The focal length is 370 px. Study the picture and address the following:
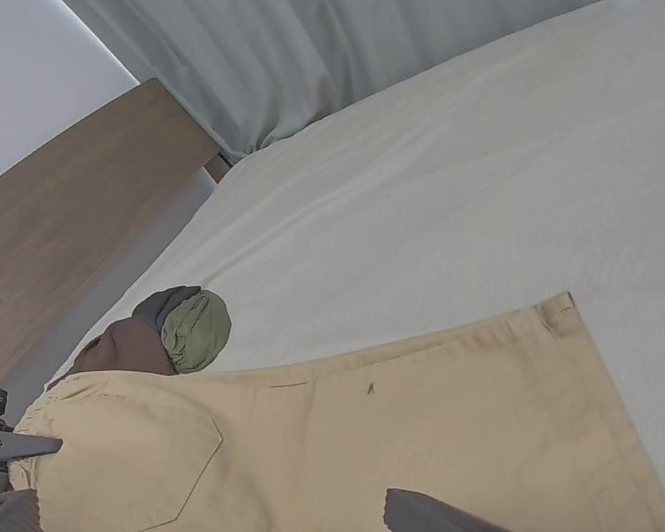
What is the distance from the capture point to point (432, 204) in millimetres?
476

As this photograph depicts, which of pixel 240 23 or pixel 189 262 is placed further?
pixel 240 23

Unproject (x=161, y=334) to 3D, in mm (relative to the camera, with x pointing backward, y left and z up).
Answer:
(-502, 247, -100)

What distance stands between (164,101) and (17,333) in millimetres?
995

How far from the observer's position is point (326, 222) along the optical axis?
23.25 inches

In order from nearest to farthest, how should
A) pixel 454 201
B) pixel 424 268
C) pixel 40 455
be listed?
1. pixel 40 455
2. pixel 424 268
3. pixel 454 201

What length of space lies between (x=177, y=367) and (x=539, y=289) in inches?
16.69

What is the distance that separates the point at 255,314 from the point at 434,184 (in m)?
0.293

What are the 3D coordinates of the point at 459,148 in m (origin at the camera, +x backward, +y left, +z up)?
(-0.555, -0.190, 0.169)

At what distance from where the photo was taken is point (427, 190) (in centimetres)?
50.8

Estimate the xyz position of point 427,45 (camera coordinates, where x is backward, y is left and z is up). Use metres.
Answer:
(-1.044, -0.302, 0.629)

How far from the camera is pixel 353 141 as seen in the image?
0.862 m

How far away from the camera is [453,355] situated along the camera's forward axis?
275 mm

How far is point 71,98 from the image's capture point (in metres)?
0.998

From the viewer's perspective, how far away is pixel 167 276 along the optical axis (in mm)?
792

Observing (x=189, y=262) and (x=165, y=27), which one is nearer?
(x=189, y=262)

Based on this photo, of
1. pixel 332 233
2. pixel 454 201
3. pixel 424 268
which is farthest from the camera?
pixel 332 233

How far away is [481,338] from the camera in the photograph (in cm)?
27.5

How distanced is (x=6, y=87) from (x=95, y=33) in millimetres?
452

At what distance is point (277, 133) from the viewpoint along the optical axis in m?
1.320

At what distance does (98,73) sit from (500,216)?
4.562 ft

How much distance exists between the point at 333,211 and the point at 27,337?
2.560ft

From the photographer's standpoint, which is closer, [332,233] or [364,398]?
[364,398]
